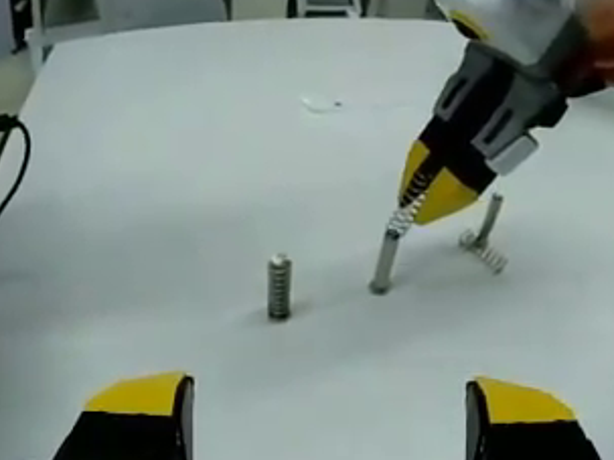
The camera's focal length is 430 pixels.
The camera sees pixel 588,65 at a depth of 208mm.
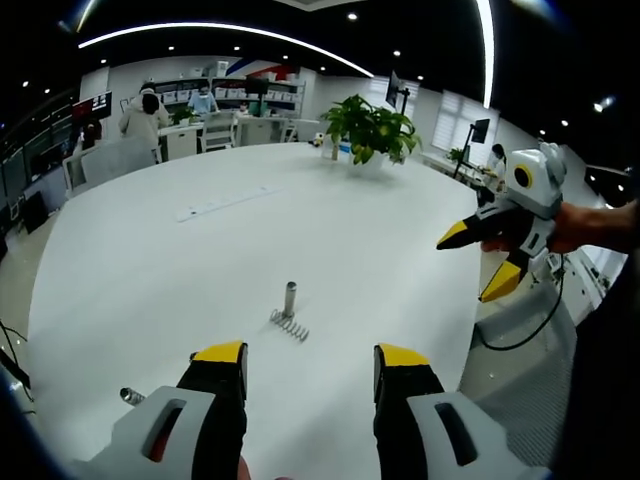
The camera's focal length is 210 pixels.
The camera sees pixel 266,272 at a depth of 317mm.
